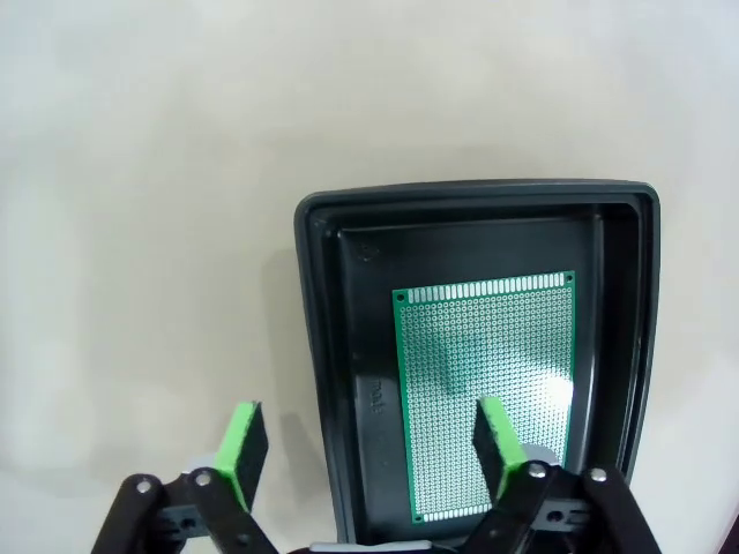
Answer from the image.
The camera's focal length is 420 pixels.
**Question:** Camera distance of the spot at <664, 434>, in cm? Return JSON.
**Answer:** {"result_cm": 18.4}

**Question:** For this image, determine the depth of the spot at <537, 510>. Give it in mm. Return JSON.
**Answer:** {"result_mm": 83}

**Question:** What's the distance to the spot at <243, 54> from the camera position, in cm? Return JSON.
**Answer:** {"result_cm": 14.8}

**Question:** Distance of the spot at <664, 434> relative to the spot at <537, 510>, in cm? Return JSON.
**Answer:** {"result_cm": 16.7}

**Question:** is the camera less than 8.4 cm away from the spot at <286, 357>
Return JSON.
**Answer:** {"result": false}

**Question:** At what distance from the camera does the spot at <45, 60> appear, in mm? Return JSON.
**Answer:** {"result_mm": 141}

